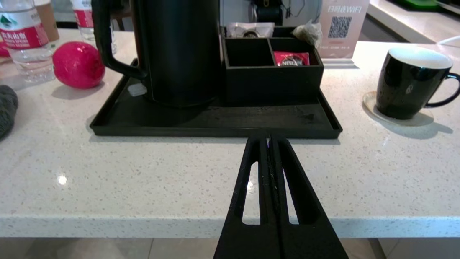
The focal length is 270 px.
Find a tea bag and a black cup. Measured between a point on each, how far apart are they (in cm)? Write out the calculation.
Tea bag: pixel (308, 31), depth: about 48.9 cm
Black cup: pixel (411, 79), depth: about 40.3 cm
Offset across the image: about 17.3 cm
Depth offset = 48.9 - 40.3 = 8.6 cm
Total distance = sqrt(offset across the image^2 + depth offset^2) = sqrt(17.3^2 + 8.6^2) = 19.3 cm
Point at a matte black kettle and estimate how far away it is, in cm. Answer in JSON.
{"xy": [176, 46], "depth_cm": 38.7}
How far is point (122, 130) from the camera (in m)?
0.381
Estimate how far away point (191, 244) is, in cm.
117.5
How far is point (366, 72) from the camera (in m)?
0.567
